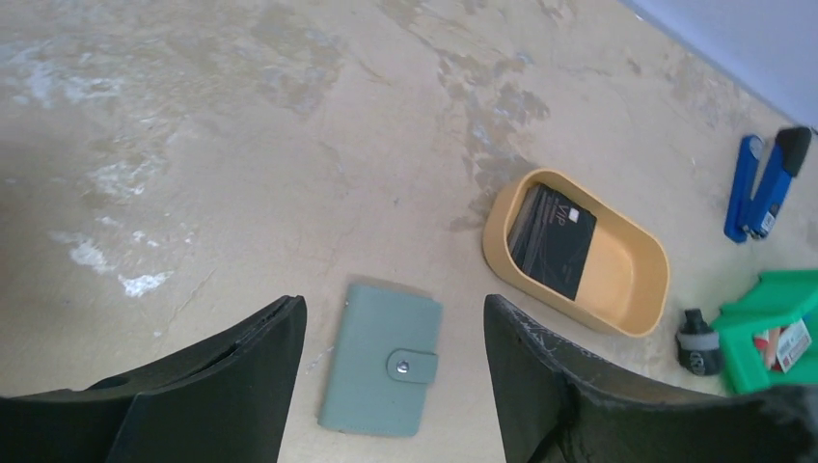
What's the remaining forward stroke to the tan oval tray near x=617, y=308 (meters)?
0.146 m
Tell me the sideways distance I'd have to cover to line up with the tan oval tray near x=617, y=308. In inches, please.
right 8.4 in
